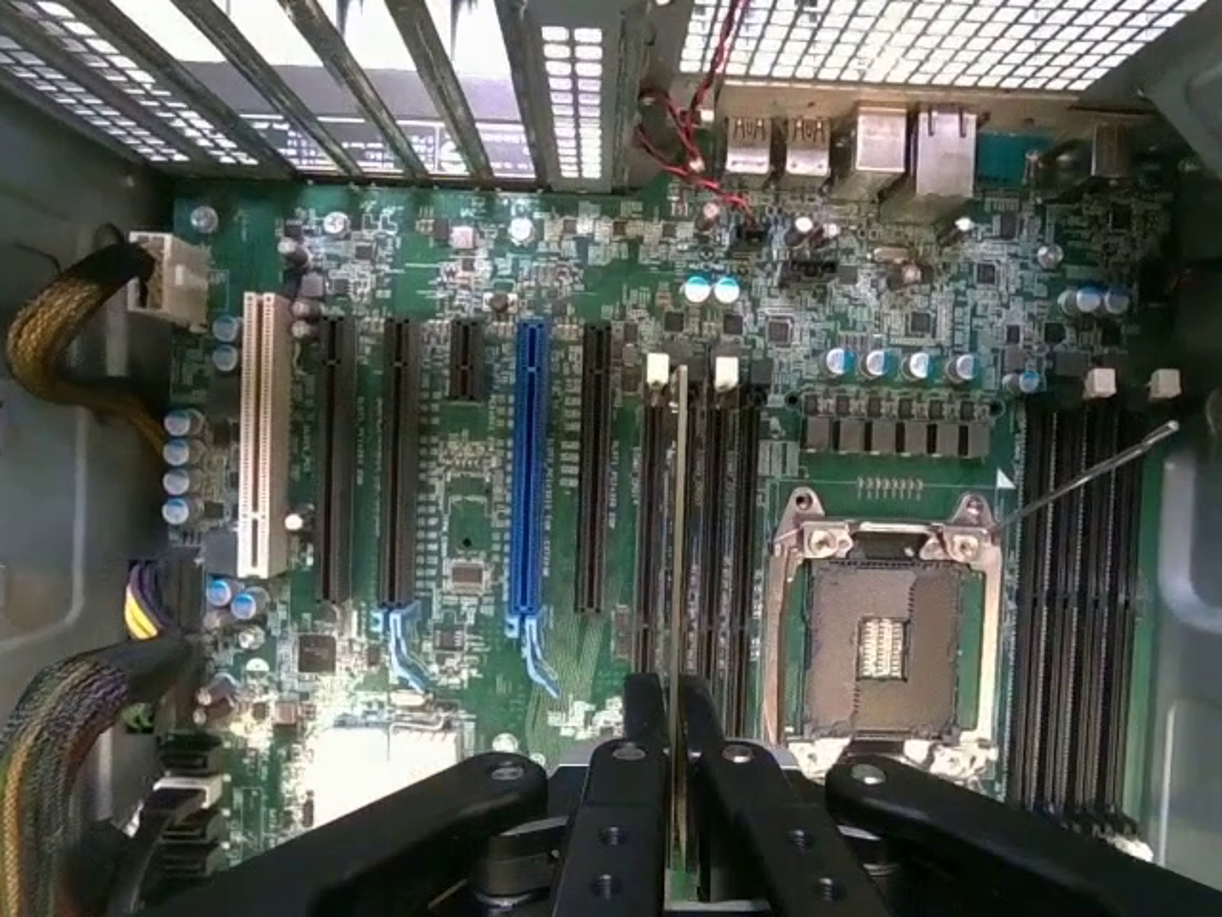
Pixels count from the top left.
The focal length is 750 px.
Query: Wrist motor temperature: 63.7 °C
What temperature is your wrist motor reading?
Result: 63.7 °C
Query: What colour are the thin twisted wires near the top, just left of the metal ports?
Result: Red and black
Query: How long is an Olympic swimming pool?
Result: 50 metres
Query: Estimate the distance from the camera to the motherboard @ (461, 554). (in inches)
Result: Depth: 9.5 in.
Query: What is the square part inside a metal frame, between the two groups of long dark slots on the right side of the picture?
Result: It is a CPU socket on the computer's main board.
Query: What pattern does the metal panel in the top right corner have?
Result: A grid of small holes
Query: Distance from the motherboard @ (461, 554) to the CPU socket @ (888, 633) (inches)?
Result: Around 5.5 in.
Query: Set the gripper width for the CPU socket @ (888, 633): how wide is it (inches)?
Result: The CPU socket @ (888, 633): about 3.1 in.
